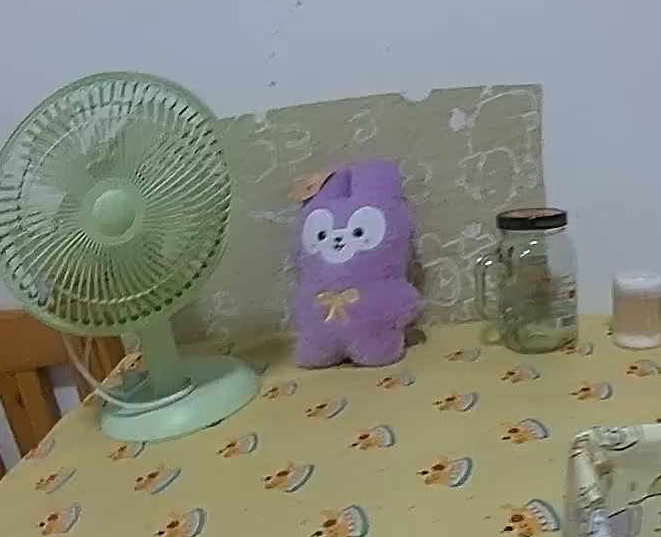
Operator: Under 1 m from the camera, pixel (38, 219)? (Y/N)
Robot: Y.
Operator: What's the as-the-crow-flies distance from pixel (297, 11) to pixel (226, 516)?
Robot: Straight line: 0.554 m.
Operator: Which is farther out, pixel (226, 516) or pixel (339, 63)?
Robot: I think pixel (339, 63).
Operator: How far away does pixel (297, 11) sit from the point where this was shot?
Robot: 0.691 m from the camera.
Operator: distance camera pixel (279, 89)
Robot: Somewhere near 0.713 m.
